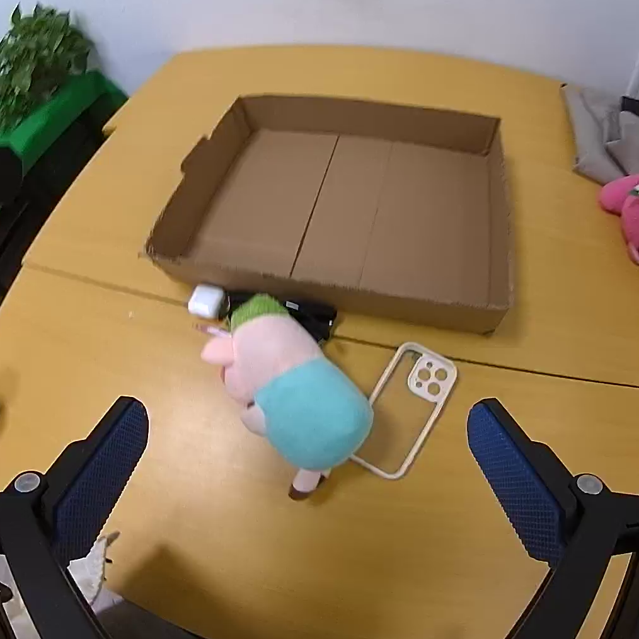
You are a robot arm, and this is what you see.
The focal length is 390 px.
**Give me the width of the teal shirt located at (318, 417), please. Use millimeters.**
94 mm

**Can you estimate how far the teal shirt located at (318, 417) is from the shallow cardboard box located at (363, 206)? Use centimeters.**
32.5 cm

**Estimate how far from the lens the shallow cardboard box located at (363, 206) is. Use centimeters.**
54.4 cm

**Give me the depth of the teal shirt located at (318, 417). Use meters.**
0.324 m

